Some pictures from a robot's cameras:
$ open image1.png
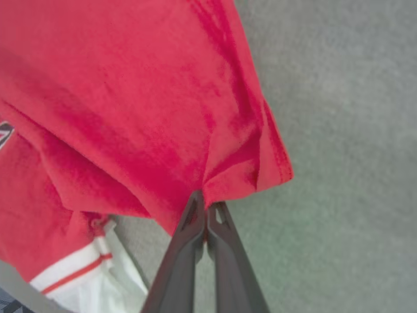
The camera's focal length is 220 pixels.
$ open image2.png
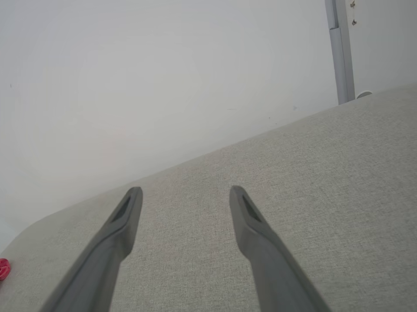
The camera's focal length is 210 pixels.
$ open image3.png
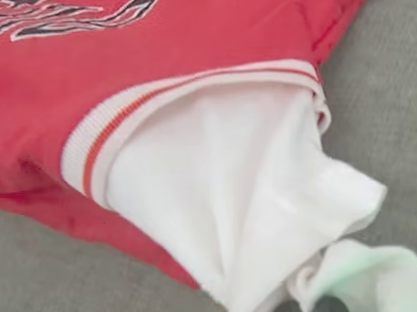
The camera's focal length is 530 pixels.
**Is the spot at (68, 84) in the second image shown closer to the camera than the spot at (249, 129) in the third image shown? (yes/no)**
No

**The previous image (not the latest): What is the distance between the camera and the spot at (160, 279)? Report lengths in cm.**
25.2 cm

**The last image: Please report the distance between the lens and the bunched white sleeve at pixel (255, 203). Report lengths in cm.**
12.6 cm

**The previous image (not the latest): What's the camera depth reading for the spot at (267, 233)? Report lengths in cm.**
7.9 cm

